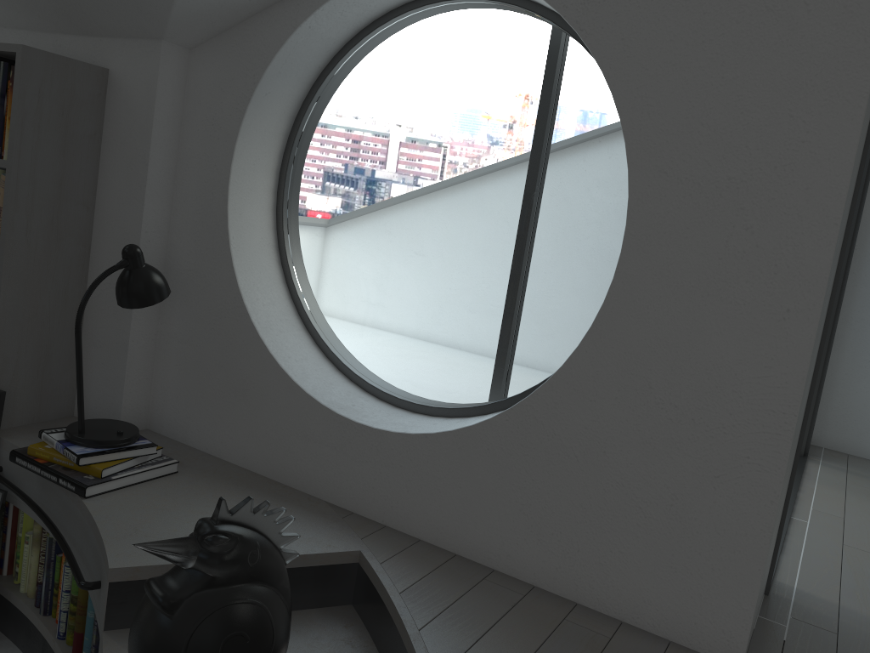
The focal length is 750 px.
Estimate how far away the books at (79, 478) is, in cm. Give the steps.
Edge pixels: (9, 460), (177, 470)
Physical span ≈ 56.6 cm
Apparent span = √((177 - 9)² + (470 - 460)²) = 168 px
Distance from the camera = focal length × physical span / apparent span = 750 × 56.6 / 168 = 252.7 cm
